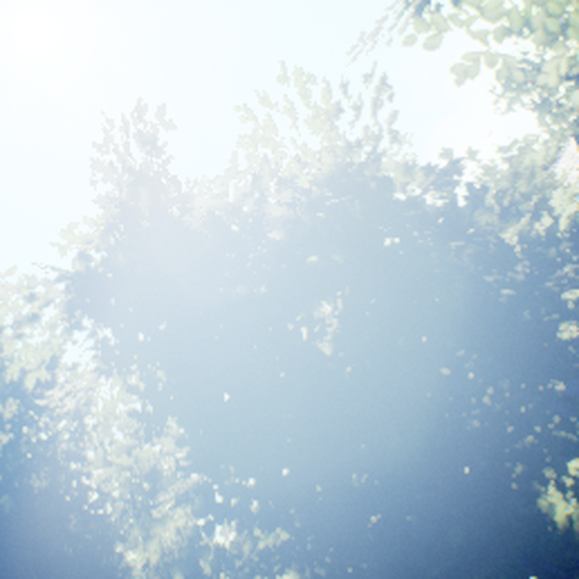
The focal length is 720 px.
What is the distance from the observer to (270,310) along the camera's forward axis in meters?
7.00

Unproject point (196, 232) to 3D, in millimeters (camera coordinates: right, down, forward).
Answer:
(-1064, -654, 7794)

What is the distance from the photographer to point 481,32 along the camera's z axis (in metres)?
2.25

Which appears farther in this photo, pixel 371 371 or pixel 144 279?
pixel 144 279

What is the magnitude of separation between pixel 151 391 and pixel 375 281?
7.81 feet

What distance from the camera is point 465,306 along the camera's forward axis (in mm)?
7092

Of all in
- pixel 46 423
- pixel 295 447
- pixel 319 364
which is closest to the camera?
pixel 319 364

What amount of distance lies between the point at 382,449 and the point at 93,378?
3284mm

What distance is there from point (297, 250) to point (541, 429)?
9.73ft

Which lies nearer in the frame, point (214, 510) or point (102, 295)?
point (214, 510)

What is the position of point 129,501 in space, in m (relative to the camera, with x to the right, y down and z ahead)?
(-7.47, 9.33, 33.04)

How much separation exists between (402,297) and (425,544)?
2127 millimetres

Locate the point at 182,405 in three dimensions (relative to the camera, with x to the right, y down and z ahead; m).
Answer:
(-1.04, 1.04, 6.81)

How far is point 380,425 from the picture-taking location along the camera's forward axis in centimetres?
652

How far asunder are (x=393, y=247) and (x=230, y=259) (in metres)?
2.19

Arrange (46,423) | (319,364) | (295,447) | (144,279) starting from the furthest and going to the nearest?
(46,423)
(144,279)
(295,447)
(319,364)

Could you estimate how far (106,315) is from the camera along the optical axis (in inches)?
298

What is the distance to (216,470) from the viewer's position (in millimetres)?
7578

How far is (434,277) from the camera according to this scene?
7.01m

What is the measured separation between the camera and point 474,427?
23.9ft

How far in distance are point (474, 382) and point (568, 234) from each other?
1574 centimetres

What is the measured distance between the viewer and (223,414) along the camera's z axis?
7.22m

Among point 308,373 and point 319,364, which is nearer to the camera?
point 319,364
